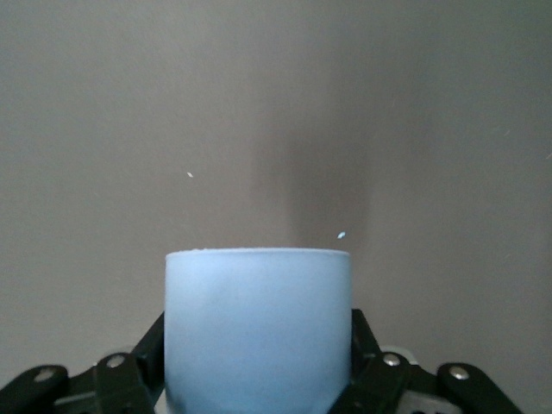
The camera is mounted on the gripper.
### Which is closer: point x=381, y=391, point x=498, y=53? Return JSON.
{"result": "point x=381, y=391"}

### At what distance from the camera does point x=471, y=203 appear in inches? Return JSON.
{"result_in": 12.8}

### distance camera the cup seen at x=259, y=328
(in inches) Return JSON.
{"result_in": 3.9}

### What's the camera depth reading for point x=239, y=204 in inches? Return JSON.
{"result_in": 12.3}

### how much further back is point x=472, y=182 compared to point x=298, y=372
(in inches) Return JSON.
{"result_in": 8.9}

